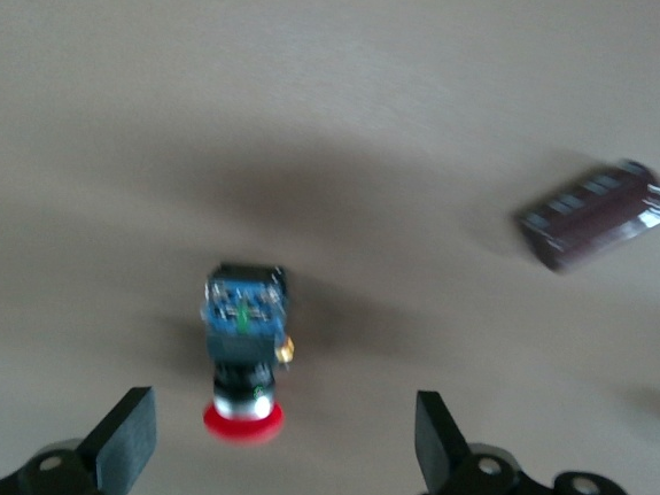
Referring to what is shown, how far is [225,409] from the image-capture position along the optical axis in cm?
20.7

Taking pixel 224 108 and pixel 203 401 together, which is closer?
pixel 224 108

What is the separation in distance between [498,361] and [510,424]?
3.9cm

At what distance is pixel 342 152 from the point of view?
20.5 centimetres

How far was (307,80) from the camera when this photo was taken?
197 millimetres

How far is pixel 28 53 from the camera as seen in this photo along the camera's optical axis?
0.19 metres

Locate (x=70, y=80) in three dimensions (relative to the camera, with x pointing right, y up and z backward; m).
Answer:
(-0.118, 0.076, -0.195)

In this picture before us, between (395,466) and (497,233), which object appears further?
(395,466)

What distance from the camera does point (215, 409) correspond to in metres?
0.21

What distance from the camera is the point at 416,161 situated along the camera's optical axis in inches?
8.11

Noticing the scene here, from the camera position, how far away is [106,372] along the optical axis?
0.761 feet

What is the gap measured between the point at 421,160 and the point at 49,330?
0.676ft

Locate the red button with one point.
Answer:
[245, 430]

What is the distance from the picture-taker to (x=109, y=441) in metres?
0.12

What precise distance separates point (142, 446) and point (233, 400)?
0.07m

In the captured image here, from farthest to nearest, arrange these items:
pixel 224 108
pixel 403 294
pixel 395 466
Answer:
pixel 395 466 → pixel 403 294 → pixel 224 108

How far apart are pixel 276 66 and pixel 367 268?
0.10 meters

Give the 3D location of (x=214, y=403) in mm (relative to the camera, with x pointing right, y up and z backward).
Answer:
(-56, -76, -216)
